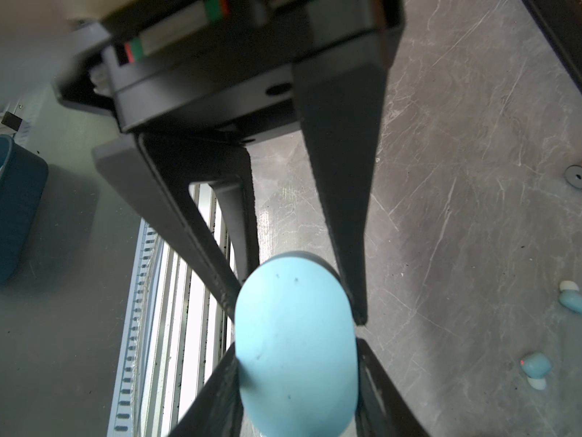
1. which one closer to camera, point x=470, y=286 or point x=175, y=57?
Point x=175, y=57
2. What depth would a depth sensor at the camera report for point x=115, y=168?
Around 0.072 meters
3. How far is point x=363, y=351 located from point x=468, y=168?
Around 0.285 meters
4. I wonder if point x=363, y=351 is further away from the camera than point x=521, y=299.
No
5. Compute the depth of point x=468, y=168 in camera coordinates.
Around 0.277 meters
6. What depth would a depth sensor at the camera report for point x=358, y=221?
Around 0.067 meters
